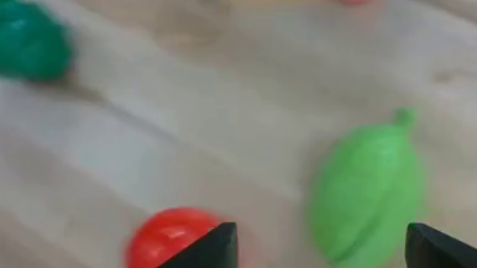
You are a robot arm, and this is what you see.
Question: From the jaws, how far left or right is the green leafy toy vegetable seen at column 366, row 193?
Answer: 1.9 cm right

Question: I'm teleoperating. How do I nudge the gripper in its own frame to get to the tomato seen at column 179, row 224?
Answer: 6.6 cm left, 3.6 cm down and 7.6 cm forward

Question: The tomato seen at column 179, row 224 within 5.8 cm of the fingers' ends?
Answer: nope

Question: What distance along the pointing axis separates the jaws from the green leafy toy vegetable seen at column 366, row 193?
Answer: 5.7 cm

